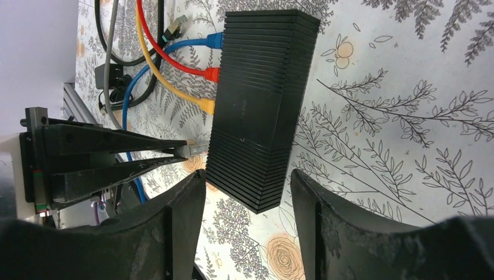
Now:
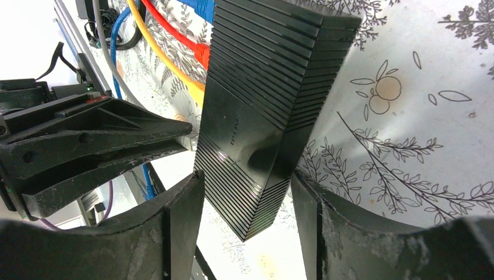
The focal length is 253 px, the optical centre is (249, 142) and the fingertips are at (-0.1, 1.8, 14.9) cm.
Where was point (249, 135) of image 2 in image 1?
[255, 109]
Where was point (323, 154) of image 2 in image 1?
[313, 115]
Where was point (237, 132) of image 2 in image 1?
[245, 111]
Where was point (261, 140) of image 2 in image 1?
[265, 108]
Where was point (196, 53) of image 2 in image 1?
[206, 75]
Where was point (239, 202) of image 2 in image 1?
[248, 175]
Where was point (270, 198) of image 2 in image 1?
[276, 162]
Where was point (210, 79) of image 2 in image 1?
[221, 81]
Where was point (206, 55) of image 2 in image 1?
[215, 71]
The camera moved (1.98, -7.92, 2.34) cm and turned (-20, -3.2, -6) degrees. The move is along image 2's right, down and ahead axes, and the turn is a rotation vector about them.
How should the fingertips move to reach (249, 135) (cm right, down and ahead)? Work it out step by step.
In image 1: (255, 109)
Lens distortion: small
Without the rotation = (255, 109) rotated by (20, 3.2, 6) degrees = (280, 12)
Shift in y = 12 − 135 = -123 px
Pixels from centre = 12 − 142 = -130 px
Depth = (focal length × move down − pixels from centre × move ahead) ÷ shift = (253 × (-7.92) − (-130) × 2.34) ÷ (-123) = (-2003.76 − (-304.2)) ÷ (-123) = -1699.56 ÷ (-123) = 13.8 cm
Right of the camera = (x − centre x) × depth ÷ focal length = (249 − 249) × 13.8 ÷ 253 = 0.0 cm
Down from the camera = (y − centre y) × depth ÷ focal length = (135 − 142) × 13.8 ÷ 253 = -0.4 cm
Offset = (right, down, depth) − fingertips = (0.0, -0.4, 13.8) − (-0.1, 1.8, 14.9) = (0.1, -2.2, -1.1) cm
Between the fingers? no
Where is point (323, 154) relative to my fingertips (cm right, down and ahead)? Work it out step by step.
In image 1: (313, 115)
Lens distortion: small
Without the rotation = (313, 115) rotated by (20, 3.2, 6) degrees = (344, 26)
Shift in y = 26 − 154 = -128 px
Pixels from centre = 26 − 142 = -116 px
Depth = (focal length × move down − pixels from centre × move ahead) ÷ shift = (253 × (-7.92) − (-116) × 2.34) ÷ (-128) = (-2003.76 − (-271.44)) ÷ (-128) = -1732.32 ÷ (-128) = 13.5 cm
Right of the camera = (x − centre x) × depth ÷ focal length = (323 − 249) × 13.5 ÷ 253 = 3.9 cm
Down from the camera = (y − centre y) × depth ÷ focal length = (154 − 142) × 13.5 ÷ 253 = 0.6 cm
Offset = (right, down, depth) − fingertips = (3.9, 0.6, 13.5) − (-0.1, 1.8, 14.9) = (4.0, -1.2, -1.4) cm
Between the fingers? no
